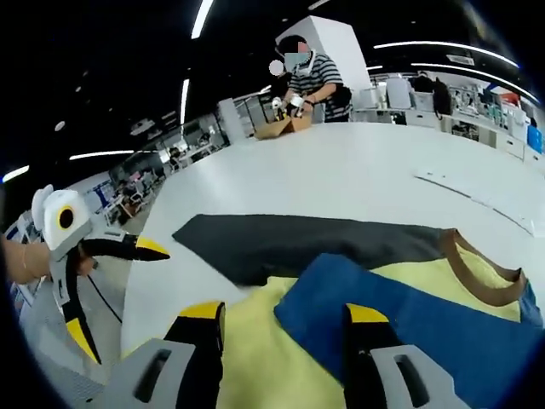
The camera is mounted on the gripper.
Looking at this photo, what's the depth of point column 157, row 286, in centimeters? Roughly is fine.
It's about 23 centimeters away.
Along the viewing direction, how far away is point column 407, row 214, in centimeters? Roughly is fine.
Close to 20 centimeters.
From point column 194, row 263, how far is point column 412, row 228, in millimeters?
My estimate is 308 millimeters.
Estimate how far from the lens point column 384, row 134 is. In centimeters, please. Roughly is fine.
55 centimeters from the camera.
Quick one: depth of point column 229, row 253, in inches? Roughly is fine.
It's about 10 inches away.
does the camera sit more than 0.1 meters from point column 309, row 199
Yes
